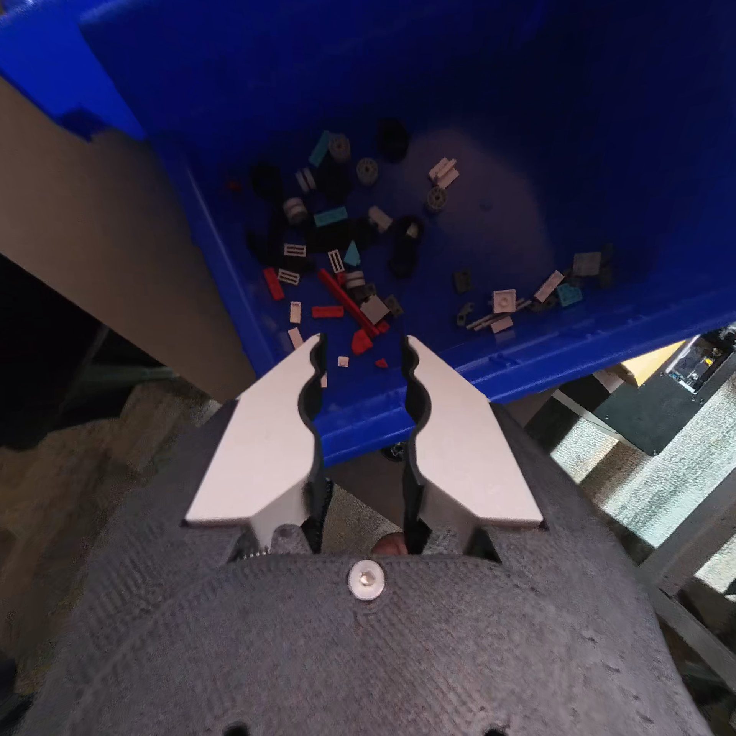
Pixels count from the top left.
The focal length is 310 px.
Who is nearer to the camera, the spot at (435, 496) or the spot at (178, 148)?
spot at (435, 496)
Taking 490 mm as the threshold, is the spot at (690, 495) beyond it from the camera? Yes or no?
Yes
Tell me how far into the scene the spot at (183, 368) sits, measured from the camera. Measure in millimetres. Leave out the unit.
252
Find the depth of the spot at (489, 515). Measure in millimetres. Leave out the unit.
65
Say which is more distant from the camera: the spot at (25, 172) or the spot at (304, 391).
spot at (25, 172)
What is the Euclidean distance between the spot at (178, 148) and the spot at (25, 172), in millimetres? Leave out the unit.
150
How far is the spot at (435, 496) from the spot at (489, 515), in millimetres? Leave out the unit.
11
